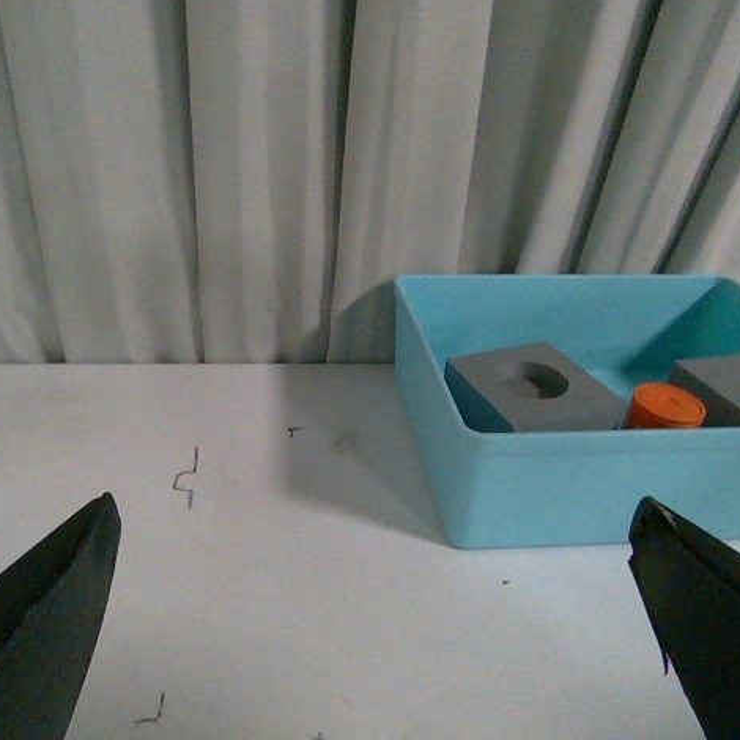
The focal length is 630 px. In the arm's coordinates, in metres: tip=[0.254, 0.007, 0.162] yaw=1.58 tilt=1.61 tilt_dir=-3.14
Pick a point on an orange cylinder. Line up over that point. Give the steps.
Orange cylinder: at (660, 405)
Going straight down, the gripper lands: below the picture
Offset right in the picture ~ 0.241 m
Offset up in the picture ~ 0.285 m
Picture right, in the arm's axes = (cos(yaw), sin(yaw)) = (cos(1.58), sin(1.58)) = (-0.009, 1.000)
Picture up, in the arm's axes = (-sin(yaw), cos(yaw)) = (-1.000, -0.009)
Move = offset right * picture right + offset up * picture up = 0.241 * (-0.009, 1.000) + 0.285 * (-1.000, -0.009) = (-0.287, 0.238) m
Goal = tip + move = (0.254, 0.007) + (-0.287, 0.238) = (-0.033, 0.245) m
Distance to move = sqrt((-0.287)**2 + 0.238**2) = 0.373 m
Lined up before the move (within 0.02 m)? 0.373 >= 0.02, so no
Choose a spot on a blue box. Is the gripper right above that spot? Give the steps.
Blue box: at (510, 488)
Going straight down, the gripper lands: below the picture
Offset right in the picture ~ 0.126 m
Offset up in the picture ~ 0.227 m
Picture right, in the arm's axes = (cos(yaw), sin(yaw)) = (cos(1.58), sin(1.58)) = (-0.009, 1.000)
Picture up, in the arm's axes = (-sin(yaw), cos(yaw)) = (-1.000, -0.009)
Move = offset right * picture right + offset up * picture up = 0.126 * (-0.009, 1.000) + 0.227 * (-1.000, -0.009) = (-0.228, 0.124) m
Goal = tip + move = (0.254, 0.007) + (-0.228, 0.124) = (0.026, 0.131) m
Distance to move = sqrt((-0.228)**2 + 0.124**2) = 0.260 m
Lined up (within 0.02 m)? 0.260 >= 0.02, so no
